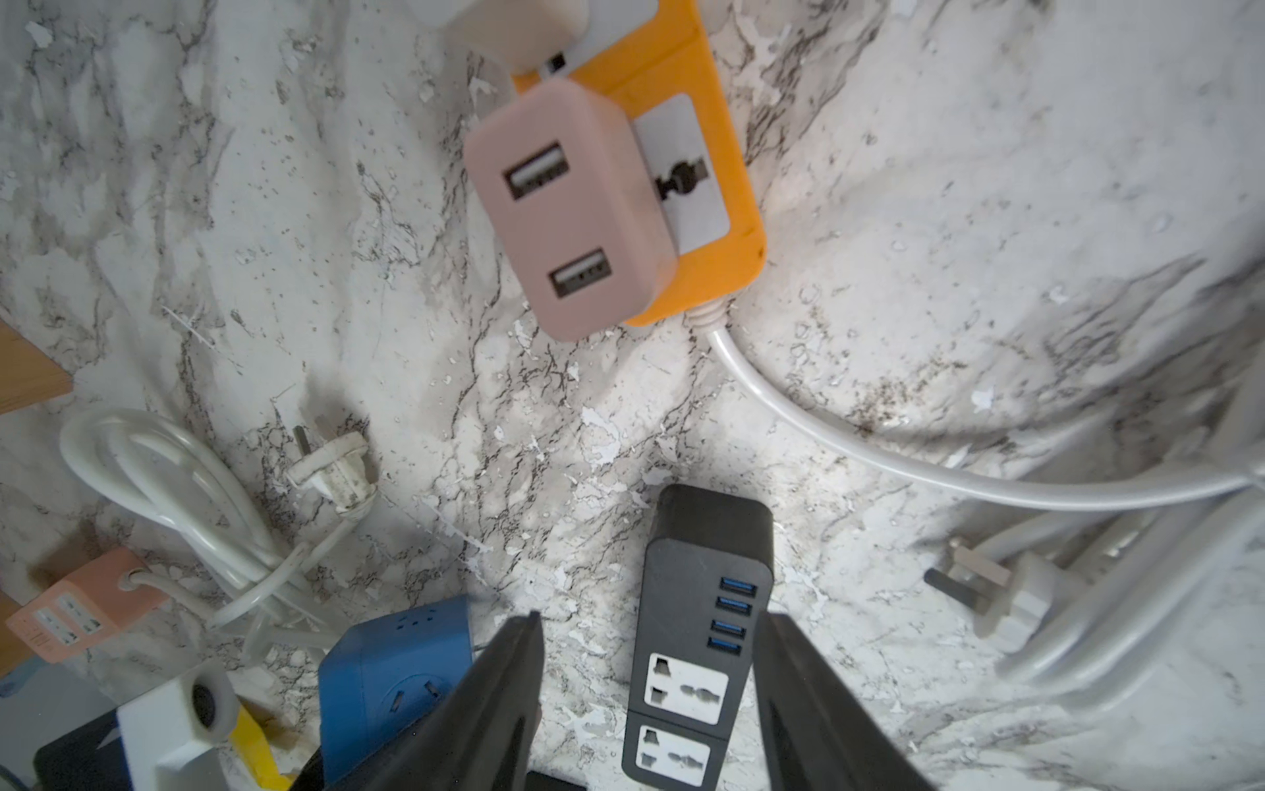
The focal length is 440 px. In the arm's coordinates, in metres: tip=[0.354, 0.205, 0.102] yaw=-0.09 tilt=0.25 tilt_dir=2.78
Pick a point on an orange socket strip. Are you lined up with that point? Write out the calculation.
Orange socket strip: pixel (656, 64)
Spot straight below the gripper: (694, 433)
Offset right in the picture ~ -0.010 m
Offset up in the picture ~ 0.111 m
Picture right, in the arm's axes = (cos(yaw), sin(yaw)) = (cos(-0.09), sin(-0.09)) = (0.996, -0.090)
Picture up, in the arm's axes = (-sin(yaw), cos(yaw)) = (0.090, 0.996)
Move = offset right * picture right + offset up * picture up = -0.010 * (0.996, -0.090) + 0.111 * (0.090, 0.996) = (0.000, 0.111) m
New position = tip + move = (0.354, 0.205) + (0.000, 0.111) = (0.354, 0.316) m
Length of the move = sqrt(0.000**2 + 0.111**2) = 0.111 m
Lined up (within 0.02 m)? 0.111 >= 0.02, so no
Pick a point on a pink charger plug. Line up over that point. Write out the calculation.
Pink charger plug: pixel (555, 163)
Spot straight below the gripper: (694, 433)
Offset right in the picture ~ -0.019 m
Offset up in the picture ~ 0.089 m
Picture right, in the arm's axes = (cos(yaw), sin(yaw)) = (cos(-0.09), sin(-0.09)) = (0.996, -0.090)
Picture up, in the arm's axes = (-sin(yaw), cos(yaw)) = (0.090, 0.996)
Move = offset right * picture right + offset up * picture up = -0.019 * (0.996, -0.090) + 0.089 * (0.090, 0.996) = (-0.011, 0.090) m
New position = tip + move = (0.354, 0.205) + (-0.011, 0.090) = (0.343, 0.295) m
Length of the move = sqrt((-0.011)**2 + 0.090**2) = 0.091 m
Already lined up (within 0.02 m)? 0.091 >= 0.02, so no
